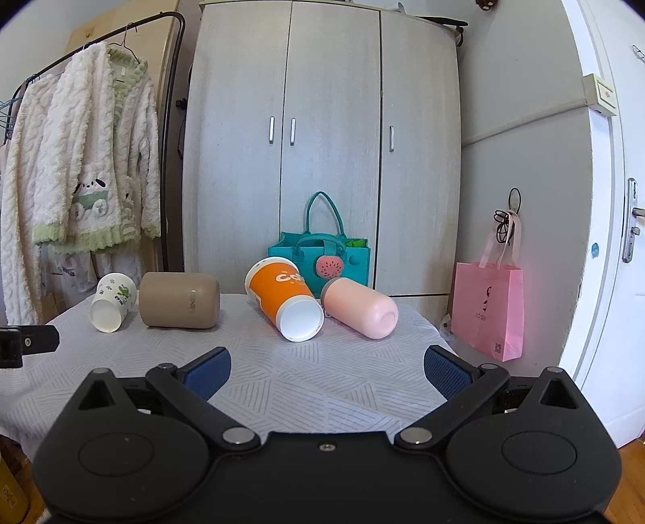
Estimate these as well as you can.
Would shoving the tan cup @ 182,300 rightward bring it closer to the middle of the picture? Yes.
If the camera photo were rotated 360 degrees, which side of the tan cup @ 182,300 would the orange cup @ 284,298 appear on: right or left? Right.
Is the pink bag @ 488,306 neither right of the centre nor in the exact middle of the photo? No.
